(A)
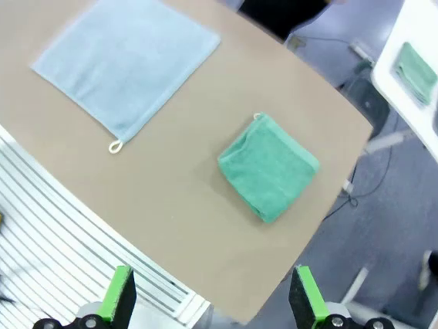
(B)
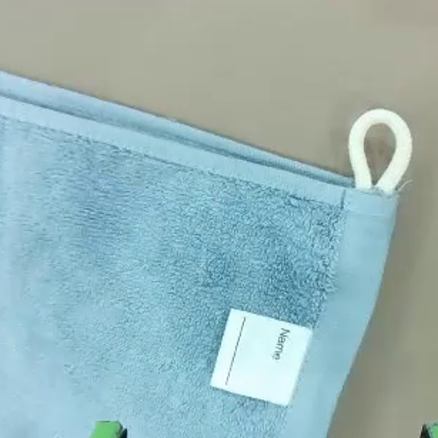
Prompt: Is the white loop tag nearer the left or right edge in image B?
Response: right

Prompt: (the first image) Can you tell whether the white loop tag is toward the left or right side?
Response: left

